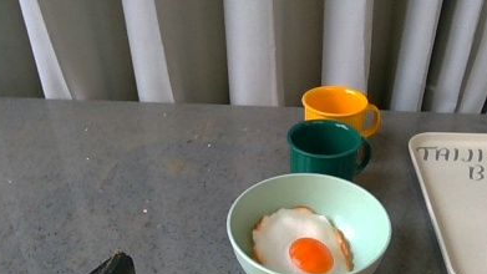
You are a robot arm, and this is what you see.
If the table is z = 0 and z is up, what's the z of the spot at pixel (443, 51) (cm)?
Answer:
8.3 centimeters
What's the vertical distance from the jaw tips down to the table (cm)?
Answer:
22.5 centimeters
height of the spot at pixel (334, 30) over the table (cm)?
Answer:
11.0 centimeters
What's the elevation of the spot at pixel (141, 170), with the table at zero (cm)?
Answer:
0.0 centimeters
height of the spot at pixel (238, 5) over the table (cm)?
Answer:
14.2 centimeters
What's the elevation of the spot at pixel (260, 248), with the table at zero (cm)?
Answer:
3.0 centimeters
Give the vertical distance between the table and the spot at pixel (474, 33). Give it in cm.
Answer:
11.3 centimeters
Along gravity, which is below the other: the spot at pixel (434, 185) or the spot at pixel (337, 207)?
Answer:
the spot at pixel (434, 185)
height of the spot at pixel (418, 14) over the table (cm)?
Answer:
13.4 centimeters
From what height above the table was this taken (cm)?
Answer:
29.7 centimeters
